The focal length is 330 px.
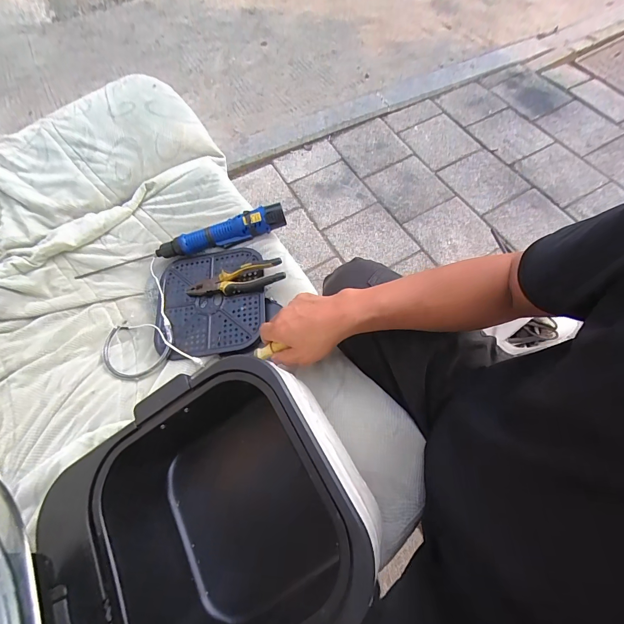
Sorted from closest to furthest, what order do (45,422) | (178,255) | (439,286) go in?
1. (439,286)
2. (45,422)
3. (178,255)

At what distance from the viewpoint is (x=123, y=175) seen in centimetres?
72.3

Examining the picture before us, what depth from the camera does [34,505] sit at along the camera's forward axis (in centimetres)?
48.2

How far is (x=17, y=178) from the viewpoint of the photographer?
72.4 cm

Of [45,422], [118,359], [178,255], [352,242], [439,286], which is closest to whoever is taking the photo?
[439,286]

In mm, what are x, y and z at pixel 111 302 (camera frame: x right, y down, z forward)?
(-400, -19, 666)

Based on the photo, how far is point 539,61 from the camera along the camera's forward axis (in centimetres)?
145.9

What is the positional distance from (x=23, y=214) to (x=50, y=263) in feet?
0.44

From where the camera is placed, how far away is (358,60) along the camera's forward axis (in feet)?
4.18

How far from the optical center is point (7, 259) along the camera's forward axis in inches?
25.61

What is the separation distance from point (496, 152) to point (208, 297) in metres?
1.23

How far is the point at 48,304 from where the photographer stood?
643 mm

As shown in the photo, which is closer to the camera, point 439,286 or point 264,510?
point 439,286

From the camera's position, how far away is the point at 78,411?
0.55 m

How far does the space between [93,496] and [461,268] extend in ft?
1.66

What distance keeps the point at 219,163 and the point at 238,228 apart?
0.23m

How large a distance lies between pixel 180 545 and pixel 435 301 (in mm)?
458

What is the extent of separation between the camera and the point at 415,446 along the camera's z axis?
463mm

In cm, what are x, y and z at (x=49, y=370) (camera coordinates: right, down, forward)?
(-46.5, 10.3, 59.0)

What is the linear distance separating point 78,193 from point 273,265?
1.535ft

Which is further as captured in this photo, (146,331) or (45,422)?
(146,331)

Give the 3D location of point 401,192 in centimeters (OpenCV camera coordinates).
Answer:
(31.8, -42.4, 118.5)

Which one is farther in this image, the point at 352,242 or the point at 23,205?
the point at 352,242
